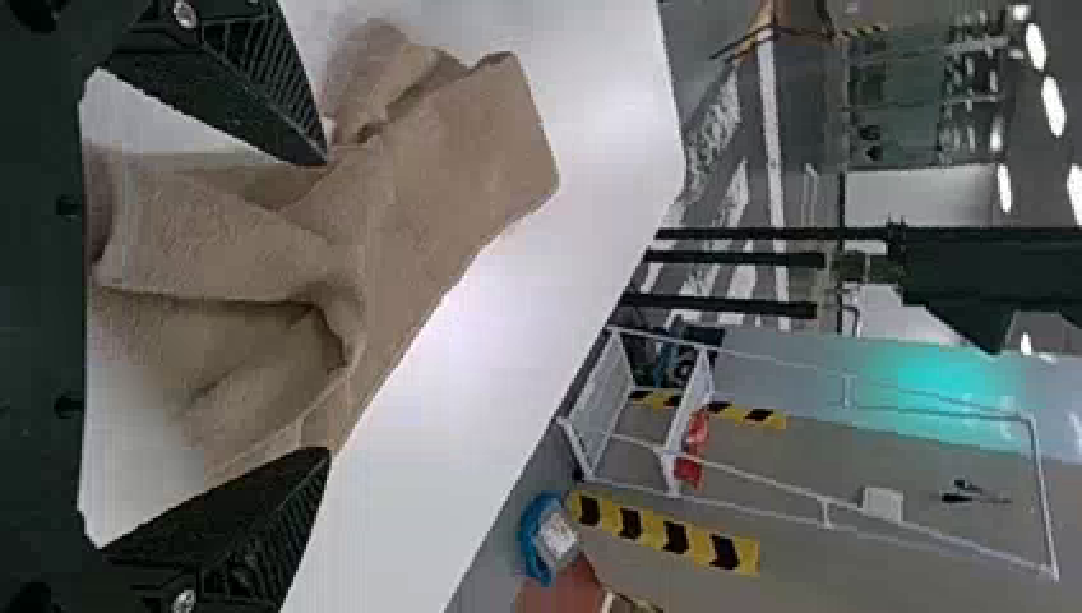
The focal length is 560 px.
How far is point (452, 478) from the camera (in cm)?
51.8
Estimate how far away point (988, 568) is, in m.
1.722
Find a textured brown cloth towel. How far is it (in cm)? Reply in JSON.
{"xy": [279, 269], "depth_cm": 32.4}
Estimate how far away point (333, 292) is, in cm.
34.6
